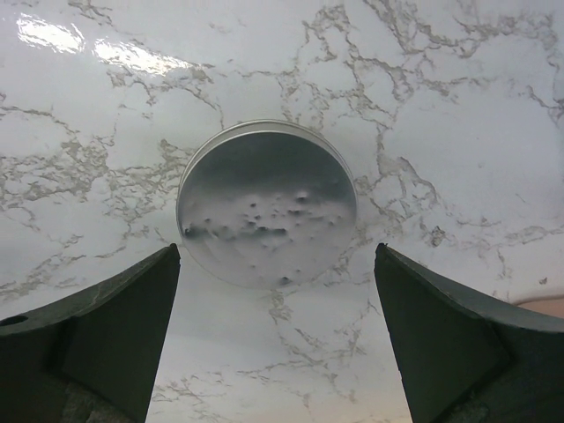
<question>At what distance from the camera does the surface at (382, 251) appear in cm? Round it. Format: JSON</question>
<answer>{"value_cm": 14}</answer>
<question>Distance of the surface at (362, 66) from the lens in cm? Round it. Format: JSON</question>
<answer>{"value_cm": 14}</answer>
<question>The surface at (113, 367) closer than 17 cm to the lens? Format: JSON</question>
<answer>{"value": true}</answer>
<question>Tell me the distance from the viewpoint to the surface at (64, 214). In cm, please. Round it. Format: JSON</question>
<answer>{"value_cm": 17}</answer>
